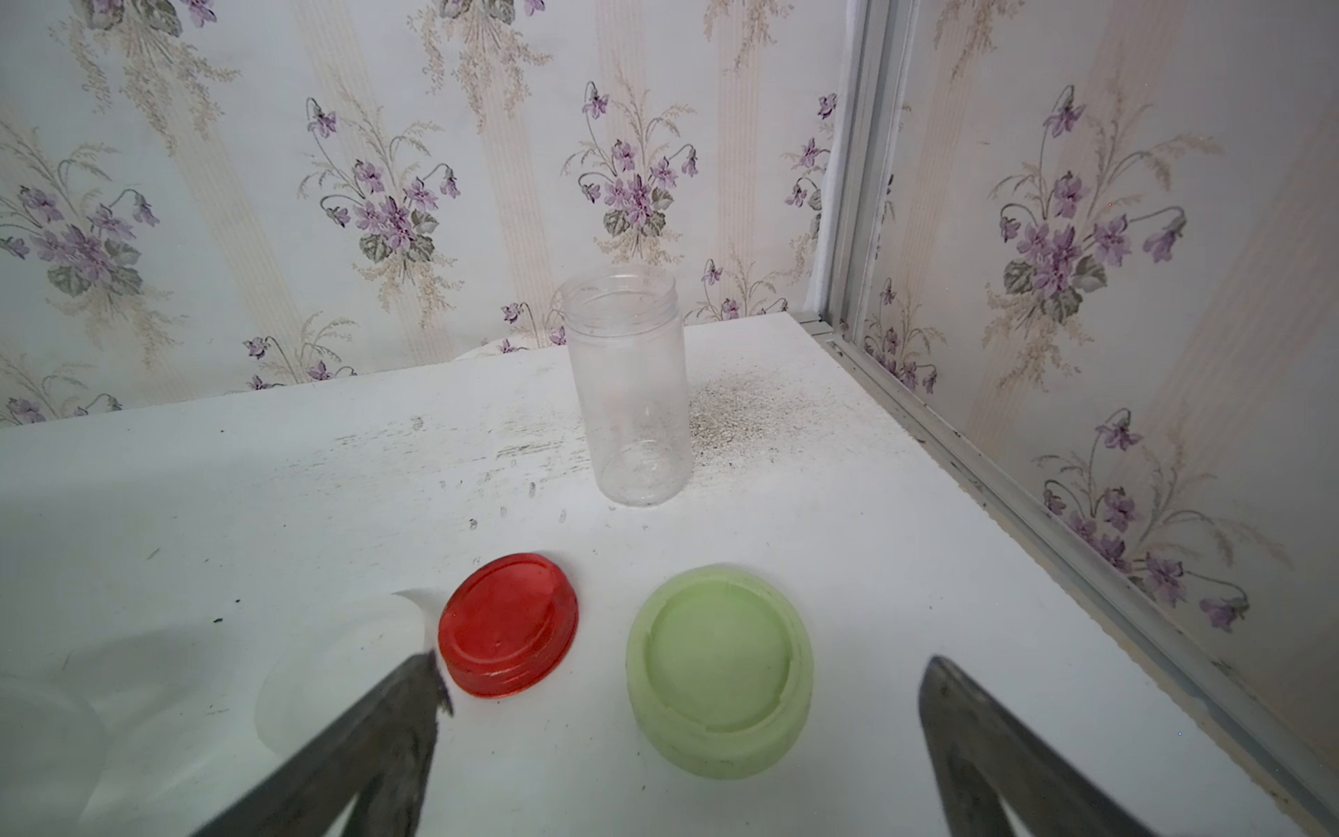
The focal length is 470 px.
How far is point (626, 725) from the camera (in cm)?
19.4
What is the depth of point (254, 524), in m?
0.293
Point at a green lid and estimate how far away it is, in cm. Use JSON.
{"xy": [720, 671], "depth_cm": 20.2}
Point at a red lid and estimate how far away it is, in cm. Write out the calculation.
Position in the image: (510, 624)
Opposite edges: (475, 571), (541, 680)
Apparent span = sqrt((541 - 475)^2 + (680 - 571)^2) = 127 px
Real span ≈ 6.2 cm
Distance from the camera = focal length * real span / apparent span = 470 * 6.2 / 127 = 22.9 cm
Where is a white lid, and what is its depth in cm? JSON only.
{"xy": [340, 674], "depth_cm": 21.3}
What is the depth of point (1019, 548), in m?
0.255
